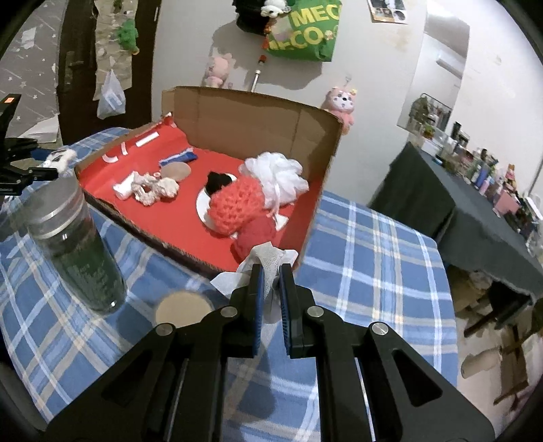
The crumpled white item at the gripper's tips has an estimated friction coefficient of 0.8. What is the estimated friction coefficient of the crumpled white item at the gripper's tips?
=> 0.8
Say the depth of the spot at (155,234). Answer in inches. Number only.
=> 9.2
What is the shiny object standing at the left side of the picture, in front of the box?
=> A metal cylindrical container
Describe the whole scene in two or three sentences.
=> A table with a blue and white striped cloth holds a large open box with a reddish inside, containing soft toys and other small items. A dark gripper reaches in from the bottom, with a crumpled white item at its tips, and a shiny metal cylinder stands on the left. Behind are a pale wall with a colourful bag and plush toys near it, and a dark-draped table with assorted items on the right.
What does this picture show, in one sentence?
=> A dark gripper is at a crumpled white item beside an open box of soft toys and other things on a striped tablecloth.
